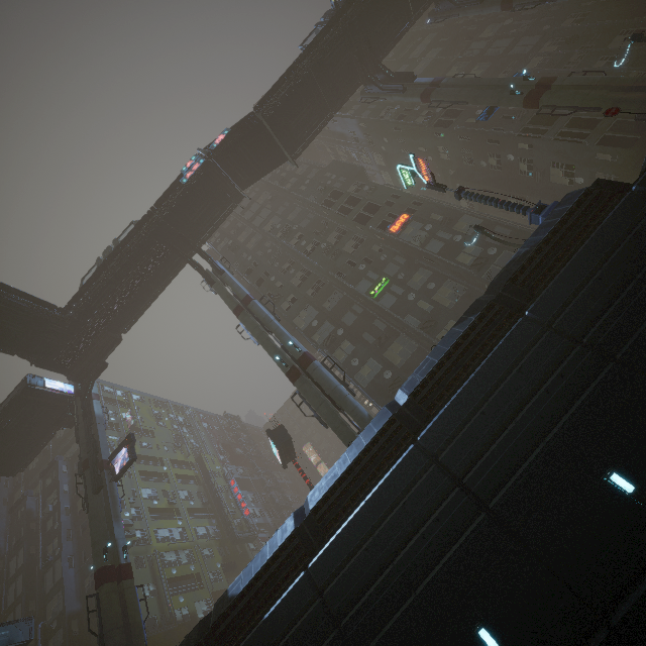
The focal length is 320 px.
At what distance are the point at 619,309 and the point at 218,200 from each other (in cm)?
3163

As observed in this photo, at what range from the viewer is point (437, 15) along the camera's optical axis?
32375 mm

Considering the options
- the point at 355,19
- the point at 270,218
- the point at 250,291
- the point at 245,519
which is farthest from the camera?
the point at 245,519

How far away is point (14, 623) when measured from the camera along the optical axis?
980 inches

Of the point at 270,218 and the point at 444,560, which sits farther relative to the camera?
the point at 270,218

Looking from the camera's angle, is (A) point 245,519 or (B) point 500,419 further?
(A) point 245,519

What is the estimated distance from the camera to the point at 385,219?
102 ft

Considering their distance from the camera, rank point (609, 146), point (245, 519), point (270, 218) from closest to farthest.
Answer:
point (609, 146) → point (270, 218) → point (245, 519)

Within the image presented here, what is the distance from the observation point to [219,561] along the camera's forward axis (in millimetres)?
42031

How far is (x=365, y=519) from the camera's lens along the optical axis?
442 inches

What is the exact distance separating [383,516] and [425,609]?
8.38 feet

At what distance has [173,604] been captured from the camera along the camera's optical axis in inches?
1319

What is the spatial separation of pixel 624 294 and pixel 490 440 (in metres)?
6.38

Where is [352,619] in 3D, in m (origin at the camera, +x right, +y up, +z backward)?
(0.94, -9.32, -10.16)

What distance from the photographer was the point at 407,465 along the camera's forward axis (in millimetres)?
11320

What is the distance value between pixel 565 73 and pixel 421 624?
42334mm

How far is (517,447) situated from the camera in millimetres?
9992

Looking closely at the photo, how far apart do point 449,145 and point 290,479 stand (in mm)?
71943

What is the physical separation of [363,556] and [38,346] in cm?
3326

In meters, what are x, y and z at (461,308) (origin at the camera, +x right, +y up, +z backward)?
(10.69, 1.13, -24.88)

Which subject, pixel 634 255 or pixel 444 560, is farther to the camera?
pixel 634 255

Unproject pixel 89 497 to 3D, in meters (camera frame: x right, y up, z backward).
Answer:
(-17.31, -12.90, -23.92)

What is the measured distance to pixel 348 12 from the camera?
2806cm
